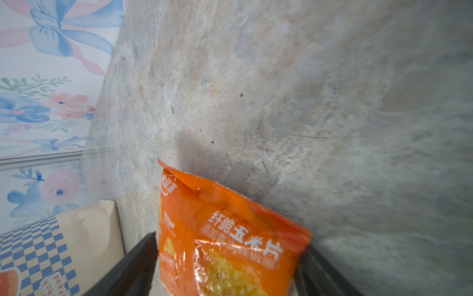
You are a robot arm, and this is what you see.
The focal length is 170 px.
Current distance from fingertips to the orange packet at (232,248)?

1.5 cm.

